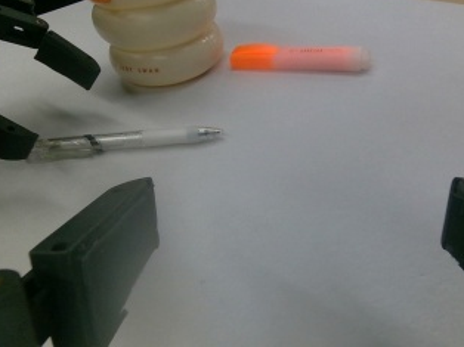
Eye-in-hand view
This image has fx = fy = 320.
Starting at the orange highlighter at (253,56) in the picture, which horizontal direction leads toward the pen at (53,149), left or right? Answer: left
Seen from the camera, in which direction would pushing the orange highlighter at (253,56) sideways never bring it nearer to the pen at (53,149): left or right? Answer: right
